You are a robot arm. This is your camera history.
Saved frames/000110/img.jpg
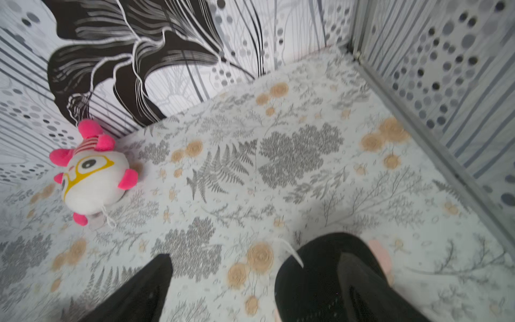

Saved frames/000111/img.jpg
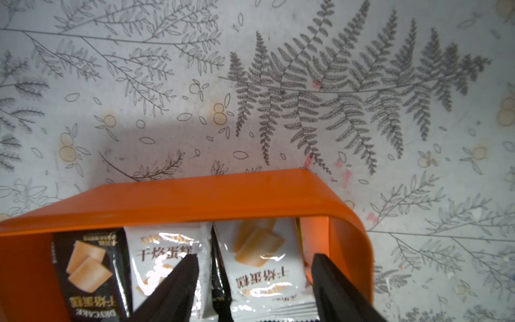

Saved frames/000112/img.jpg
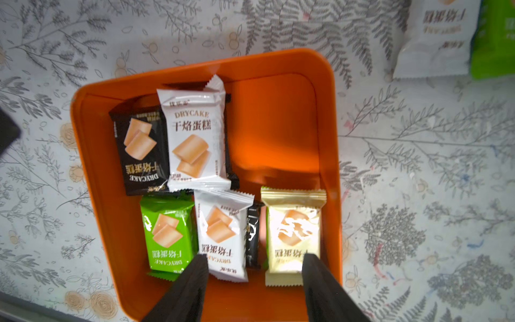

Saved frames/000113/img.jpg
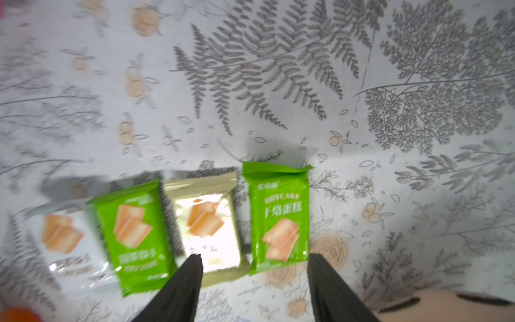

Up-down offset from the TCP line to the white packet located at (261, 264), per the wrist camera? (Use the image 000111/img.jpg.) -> down 10mm
